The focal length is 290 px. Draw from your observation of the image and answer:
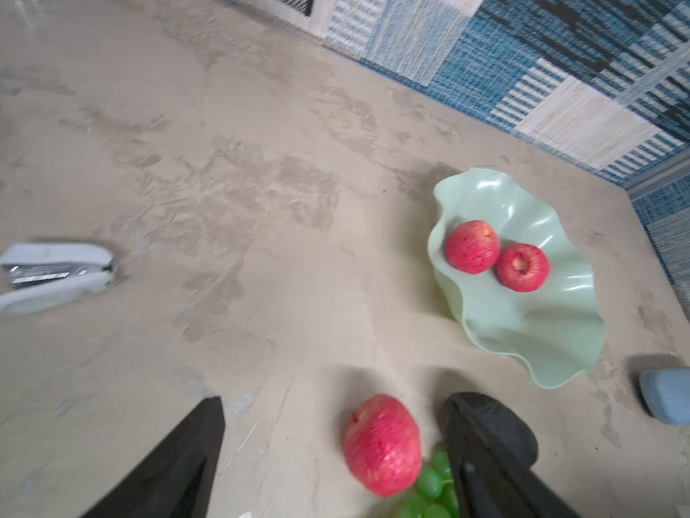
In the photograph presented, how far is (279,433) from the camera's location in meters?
0.223

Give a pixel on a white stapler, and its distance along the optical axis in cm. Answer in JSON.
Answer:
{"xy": [55, 277], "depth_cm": 18.2}

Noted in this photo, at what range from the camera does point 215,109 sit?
31.3 cm

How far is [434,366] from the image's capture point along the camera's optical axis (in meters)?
0.300

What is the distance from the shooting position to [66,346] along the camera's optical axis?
18.9 centimetres

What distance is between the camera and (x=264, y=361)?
23.7 cm

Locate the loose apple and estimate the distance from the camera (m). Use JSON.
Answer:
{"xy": [381, 443], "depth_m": 0.200}

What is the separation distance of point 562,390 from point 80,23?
2.165 feet

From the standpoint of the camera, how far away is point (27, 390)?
17.4cm

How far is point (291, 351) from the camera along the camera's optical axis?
0.249m

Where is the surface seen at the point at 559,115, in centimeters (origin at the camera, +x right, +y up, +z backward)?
(41.2, 26.0, -57.3)

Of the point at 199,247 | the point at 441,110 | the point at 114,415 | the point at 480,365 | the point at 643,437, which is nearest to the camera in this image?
the point at 114,415

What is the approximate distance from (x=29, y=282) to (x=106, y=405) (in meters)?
0.089

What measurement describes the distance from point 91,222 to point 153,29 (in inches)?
9.68

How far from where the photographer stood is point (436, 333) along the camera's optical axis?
31.6 cm

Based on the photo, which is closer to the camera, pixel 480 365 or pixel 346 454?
pixel 346 454

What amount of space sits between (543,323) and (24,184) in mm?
517

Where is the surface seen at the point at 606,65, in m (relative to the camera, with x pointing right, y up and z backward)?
(0.434, 0.301, -0.496)

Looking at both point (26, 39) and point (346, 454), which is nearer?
point (346, 454)
